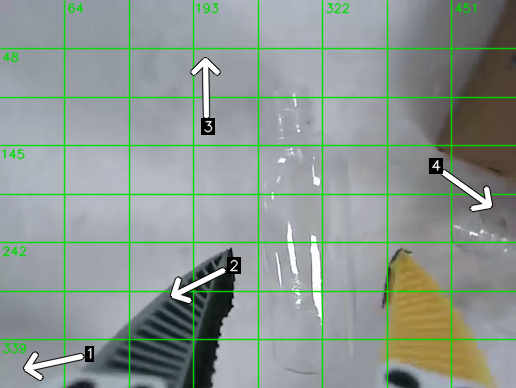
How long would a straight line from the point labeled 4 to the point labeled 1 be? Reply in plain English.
My estimate is 0.256 meters.
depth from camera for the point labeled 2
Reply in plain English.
That's 0.101 meters.
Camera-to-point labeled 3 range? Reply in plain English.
Estimated at 0.157 meters.
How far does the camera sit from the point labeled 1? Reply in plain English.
It's roughly 0.190 meters from the lens.
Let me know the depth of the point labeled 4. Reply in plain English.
It's 0.189 meters away.
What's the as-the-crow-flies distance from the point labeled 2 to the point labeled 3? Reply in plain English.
About 0.103 meters apart.
